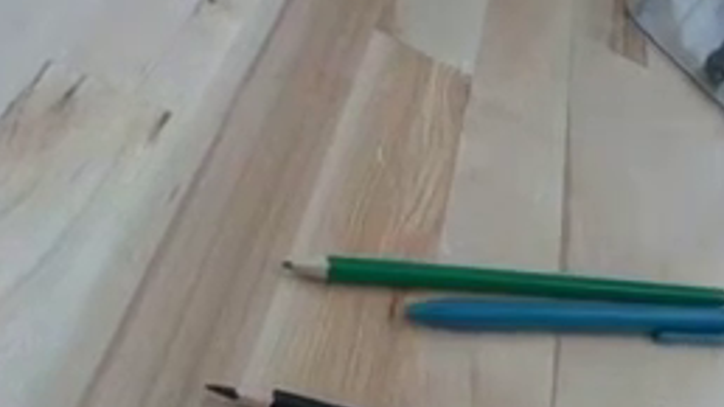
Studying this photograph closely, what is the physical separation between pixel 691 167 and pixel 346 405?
0.235 meters

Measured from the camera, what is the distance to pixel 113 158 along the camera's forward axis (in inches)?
10.63

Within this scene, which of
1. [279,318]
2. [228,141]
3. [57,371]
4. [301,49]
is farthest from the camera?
[301,49]

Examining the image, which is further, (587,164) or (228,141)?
(587,164)

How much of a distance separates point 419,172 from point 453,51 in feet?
0.285

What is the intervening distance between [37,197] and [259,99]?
0.296 ft

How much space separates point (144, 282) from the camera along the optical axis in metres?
0.242

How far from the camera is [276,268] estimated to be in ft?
0.867

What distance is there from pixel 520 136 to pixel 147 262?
0.173 m

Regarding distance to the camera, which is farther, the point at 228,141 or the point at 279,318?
the point at 228,141

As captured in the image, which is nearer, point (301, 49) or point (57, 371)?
point (57, 371)

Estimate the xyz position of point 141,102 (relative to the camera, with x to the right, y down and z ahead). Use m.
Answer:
(-0.067, -0.030, 0.292)

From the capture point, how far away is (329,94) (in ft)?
1.092

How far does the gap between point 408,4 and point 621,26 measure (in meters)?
0.137

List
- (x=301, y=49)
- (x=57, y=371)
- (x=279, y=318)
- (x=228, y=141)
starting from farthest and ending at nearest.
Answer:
(x=301, y=49)
(x=228, y=141)
(x=279, y=318)
(x=57, y=371)

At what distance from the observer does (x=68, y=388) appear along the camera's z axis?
0.698ft

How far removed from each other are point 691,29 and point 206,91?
26.8cm

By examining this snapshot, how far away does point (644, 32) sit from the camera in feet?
1.571

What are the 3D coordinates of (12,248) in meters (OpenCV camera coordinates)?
(-0.087, 0.012, 0.235)

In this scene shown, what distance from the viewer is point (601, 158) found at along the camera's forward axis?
37.6 cm

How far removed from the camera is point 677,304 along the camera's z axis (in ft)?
1.049

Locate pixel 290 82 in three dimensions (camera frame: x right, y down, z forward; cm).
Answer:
(-2.4, -4.2, 32.9)

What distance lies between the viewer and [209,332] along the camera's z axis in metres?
0.239
